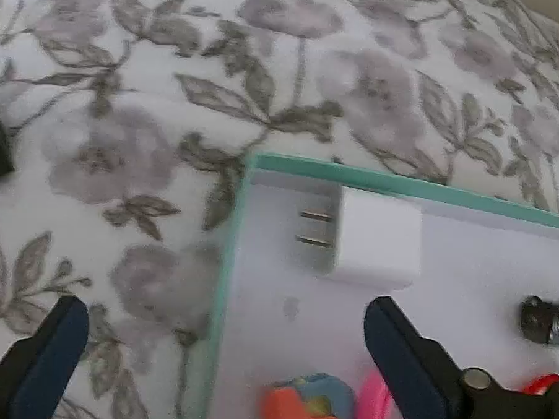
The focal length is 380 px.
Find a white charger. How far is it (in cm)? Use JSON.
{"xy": [374, 248], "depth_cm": 15.4}
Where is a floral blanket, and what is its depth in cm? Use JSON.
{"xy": [140, 44], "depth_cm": 21.8}
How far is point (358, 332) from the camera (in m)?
0.166
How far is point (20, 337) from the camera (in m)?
0.160
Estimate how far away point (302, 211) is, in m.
0.182
